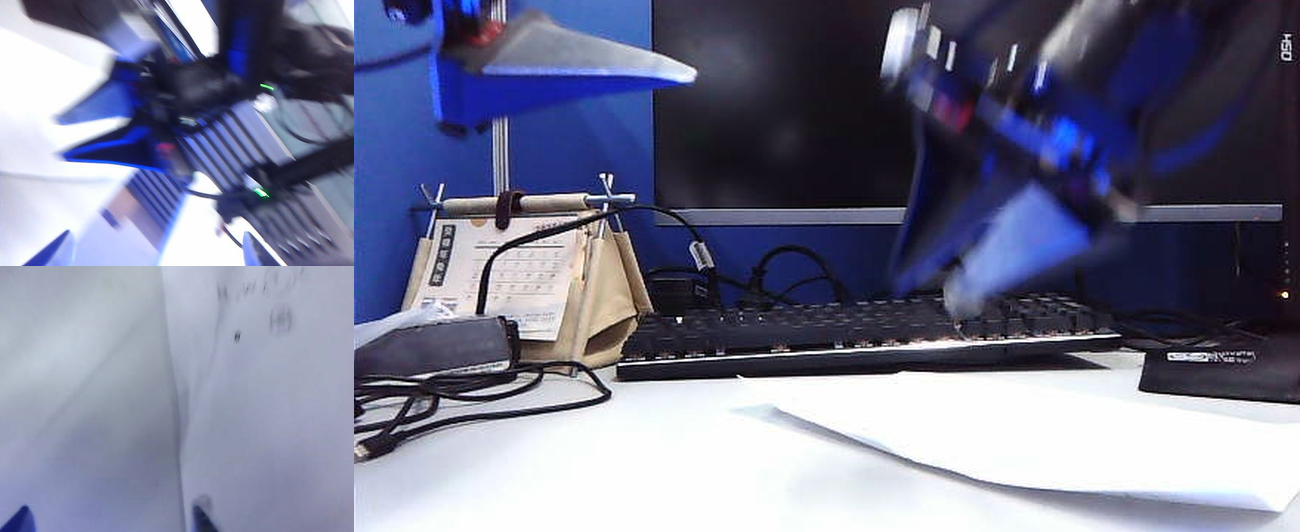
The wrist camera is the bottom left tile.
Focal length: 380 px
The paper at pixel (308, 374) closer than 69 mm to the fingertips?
No
